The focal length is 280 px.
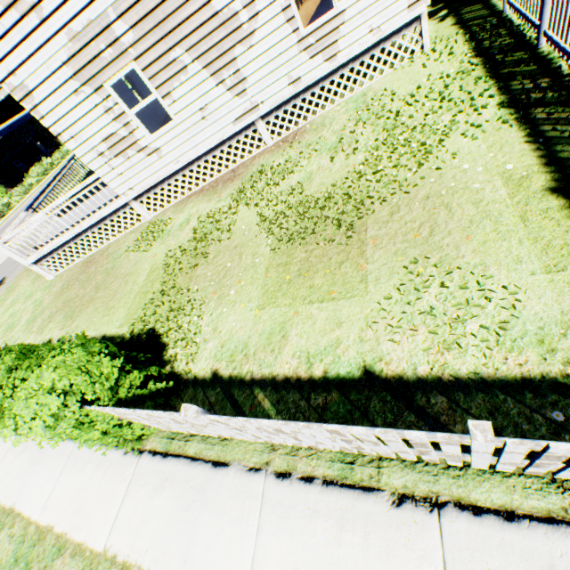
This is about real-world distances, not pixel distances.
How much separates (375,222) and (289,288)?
1.90m

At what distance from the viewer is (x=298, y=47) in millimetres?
7422

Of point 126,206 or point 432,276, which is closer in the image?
point 432,276

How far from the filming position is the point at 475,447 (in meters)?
1.87

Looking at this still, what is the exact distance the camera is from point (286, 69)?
7.71 metres

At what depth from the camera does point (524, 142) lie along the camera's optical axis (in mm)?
4496

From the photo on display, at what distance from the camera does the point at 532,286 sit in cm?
328

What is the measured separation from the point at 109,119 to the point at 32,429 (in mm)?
7966

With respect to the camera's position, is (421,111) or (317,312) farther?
(421,111)

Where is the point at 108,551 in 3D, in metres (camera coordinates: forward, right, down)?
(3.66, -2.27, 3.42)

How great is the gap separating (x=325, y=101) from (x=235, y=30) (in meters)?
3.31

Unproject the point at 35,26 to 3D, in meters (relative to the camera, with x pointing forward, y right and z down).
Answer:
(6.43, -5.63, -5.83)

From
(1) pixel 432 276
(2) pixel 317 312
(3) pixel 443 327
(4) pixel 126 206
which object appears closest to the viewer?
(3) pixel 443 327

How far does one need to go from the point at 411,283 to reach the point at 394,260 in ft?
1.69

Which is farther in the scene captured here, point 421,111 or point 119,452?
point 421,111

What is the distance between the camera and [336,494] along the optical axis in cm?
290

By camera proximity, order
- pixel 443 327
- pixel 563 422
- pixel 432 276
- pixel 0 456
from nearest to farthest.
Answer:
pixel 563 422 < pixel 443 327 < pixel 432 276 < pixel 0 456

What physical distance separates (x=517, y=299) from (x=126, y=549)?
18.4ft

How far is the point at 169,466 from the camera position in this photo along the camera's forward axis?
13.0 feet

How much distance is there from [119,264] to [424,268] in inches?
348

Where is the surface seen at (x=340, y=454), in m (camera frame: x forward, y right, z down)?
(3.13, 0.61, 1.86)

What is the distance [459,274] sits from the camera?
12.1 feet

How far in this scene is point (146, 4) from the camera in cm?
645
